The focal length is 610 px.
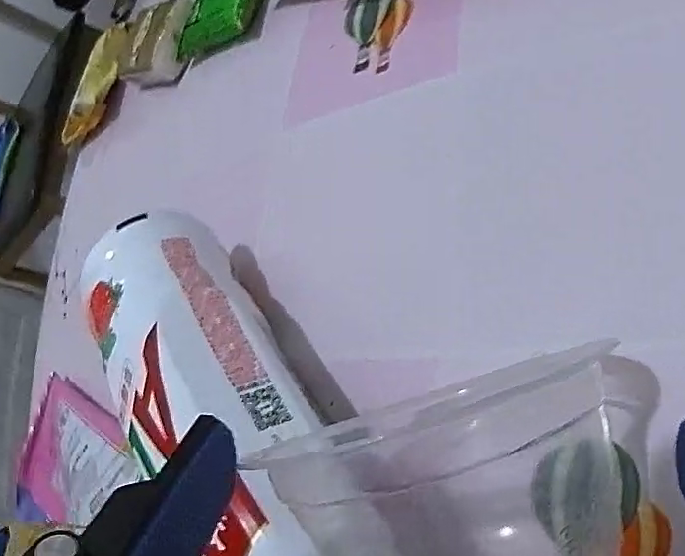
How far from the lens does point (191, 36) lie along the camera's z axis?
1.144 feet

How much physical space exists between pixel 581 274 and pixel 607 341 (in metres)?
0.021

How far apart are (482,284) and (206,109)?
0.223m

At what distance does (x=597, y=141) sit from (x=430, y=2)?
0.108 m

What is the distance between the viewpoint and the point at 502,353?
171 millimetres

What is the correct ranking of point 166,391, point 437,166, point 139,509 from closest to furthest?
point 139,509 → point 166,391 → point 437,166

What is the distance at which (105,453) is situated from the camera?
0.288 m

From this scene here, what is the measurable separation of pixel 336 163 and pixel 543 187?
3.77 inches

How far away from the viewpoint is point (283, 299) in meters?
0.245

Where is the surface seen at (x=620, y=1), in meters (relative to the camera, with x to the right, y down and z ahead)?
(0.089, -0.093, 0.170)

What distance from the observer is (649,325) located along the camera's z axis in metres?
0.142

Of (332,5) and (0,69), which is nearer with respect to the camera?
(332,5)

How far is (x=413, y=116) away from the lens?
0.220 meters

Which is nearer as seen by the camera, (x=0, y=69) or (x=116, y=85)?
(x=116, y=85)

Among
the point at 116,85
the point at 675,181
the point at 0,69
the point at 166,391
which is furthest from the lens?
the point at 0,69

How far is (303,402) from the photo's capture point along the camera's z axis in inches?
6.98

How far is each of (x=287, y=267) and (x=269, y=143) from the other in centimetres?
6.9

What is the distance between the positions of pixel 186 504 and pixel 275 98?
0.764ft

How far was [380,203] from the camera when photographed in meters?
0.220

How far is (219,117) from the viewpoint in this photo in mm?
325

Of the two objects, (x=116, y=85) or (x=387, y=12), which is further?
(x=116, y=85)

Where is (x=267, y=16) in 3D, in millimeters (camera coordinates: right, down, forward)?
(-47, -148, 322)

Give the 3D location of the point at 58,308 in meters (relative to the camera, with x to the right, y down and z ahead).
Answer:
(-0.221, 0.023, 0.430)
